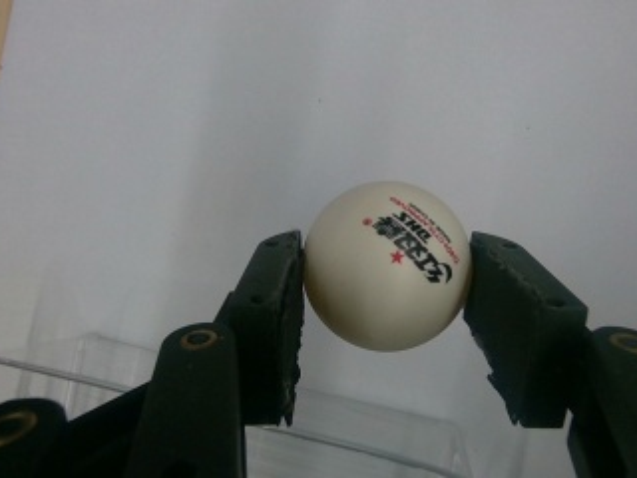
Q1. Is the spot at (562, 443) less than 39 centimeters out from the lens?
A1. Yes.

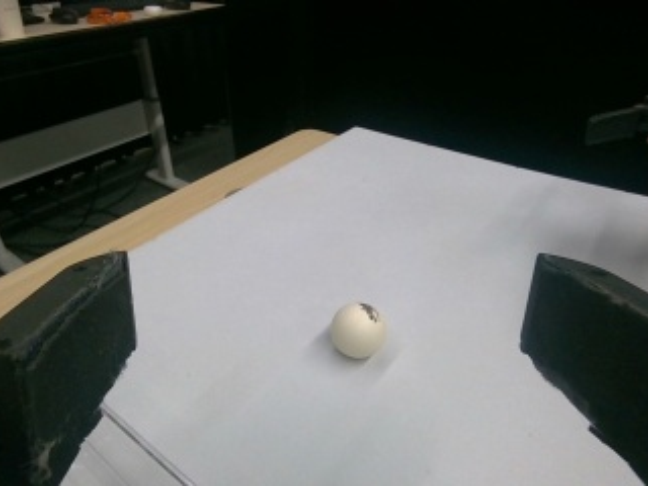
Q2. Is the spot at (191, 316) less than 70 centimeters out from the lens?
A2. Yes.

